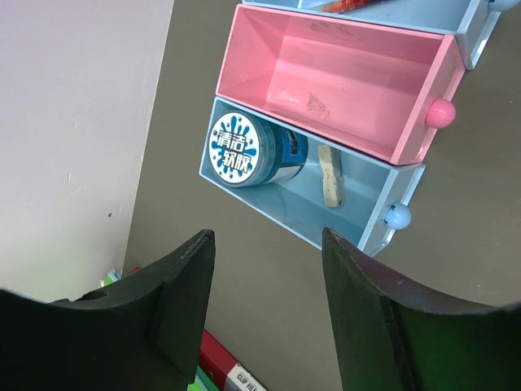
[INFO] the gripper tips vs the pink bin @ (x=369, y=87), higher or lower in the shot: lower
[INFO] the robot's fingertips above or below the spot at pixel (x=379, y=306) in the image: above
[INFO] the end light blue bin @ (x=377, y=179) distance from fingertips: 15.7 cm
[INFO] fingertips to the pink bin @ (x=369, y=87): 18.4 cm
